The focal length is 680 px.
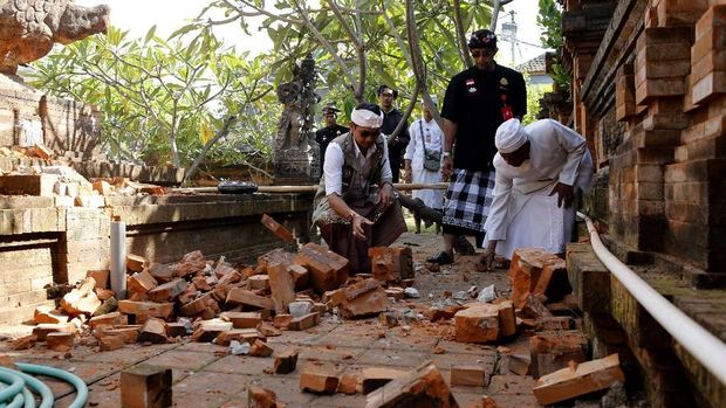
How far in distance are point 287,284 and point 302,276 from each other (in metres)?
0.39

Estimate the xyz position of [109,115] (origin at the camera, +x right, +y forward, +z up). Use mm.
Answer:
(-5533, 14828, 1942)

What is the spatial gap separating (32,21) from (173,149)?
5922mm

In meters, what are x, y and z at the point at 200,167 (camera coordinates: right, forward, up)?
(-4.25, 17.81, 0.95)

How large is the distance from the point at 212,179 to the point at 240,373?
14512 millimetres

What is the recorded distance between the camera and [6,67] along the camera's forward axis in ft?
25.7

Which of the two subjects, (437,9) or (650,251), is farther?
(437,9)

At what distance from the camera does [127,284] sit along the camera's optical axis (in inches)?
168

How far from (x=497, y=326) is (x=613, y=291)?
1110 mm

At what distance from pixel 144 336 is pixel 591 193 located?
3.28m

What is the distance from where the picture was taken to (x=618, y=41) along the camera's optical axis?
3.37 metres

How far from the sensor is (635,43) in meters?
2.84

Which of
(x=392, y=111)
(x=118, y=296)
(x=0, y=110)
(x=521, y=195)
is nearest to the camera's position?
(x=118, y=296)

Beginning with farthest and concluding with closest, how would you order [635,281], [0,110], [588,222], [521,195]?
1. [0,110]
2. [521,195]
3. [588,222]
4. [635,281]

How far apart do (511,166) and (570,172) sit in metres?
0.42

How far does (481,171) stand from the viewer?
605 cm

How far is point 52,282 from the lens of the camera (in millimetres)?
4129

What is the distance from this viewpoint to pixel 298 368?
2.86 m

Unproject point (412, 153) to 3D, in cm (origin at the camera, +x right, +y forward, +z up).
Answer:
(70, 956, 71)

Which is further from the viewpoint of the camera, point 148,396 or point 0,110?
point 0,110

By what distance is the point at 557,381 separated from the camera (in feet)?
7.38

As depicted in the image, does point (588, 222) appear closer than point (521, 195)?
Yes

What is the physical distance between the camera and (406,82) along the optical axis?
13.0 meters
